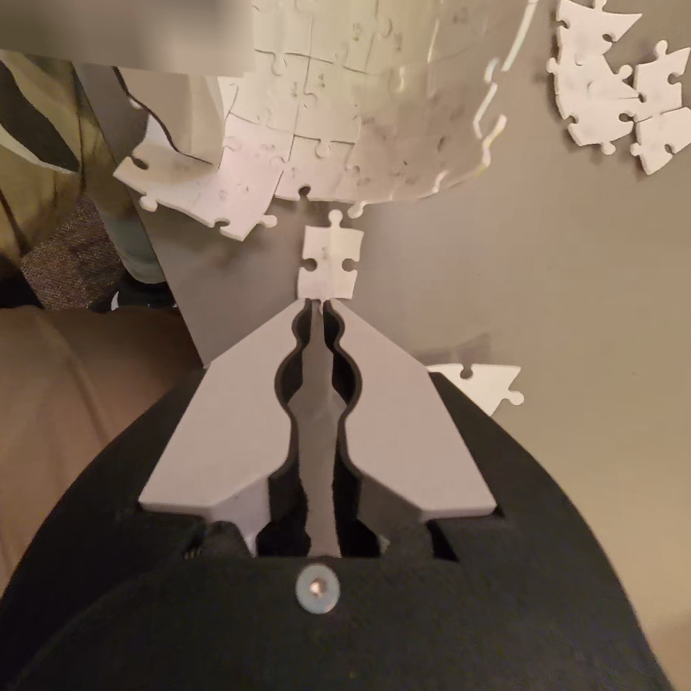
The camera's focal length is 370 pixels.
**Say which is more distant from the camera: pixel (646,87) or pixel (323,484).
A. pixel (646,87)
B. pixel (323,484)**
A. pixel (646,87)

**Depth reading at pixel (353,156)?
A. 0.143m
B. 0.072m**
A. 0.143m

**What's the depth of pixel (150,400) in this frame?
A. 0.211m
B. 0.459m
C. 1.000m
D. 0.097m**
A. 0.211m

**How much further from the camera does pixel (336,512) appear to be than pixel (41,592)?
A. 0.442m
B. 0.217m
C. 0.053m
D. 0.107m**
D. 0.107m

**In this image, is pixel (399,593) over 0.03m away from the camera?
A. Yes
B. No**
A. Yes

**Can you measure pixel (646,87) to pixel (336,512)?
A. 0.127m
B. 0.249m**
B. 0.249m

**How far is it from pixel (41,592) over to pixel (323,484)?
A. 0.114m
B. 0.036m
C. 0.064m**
A. 0.114m

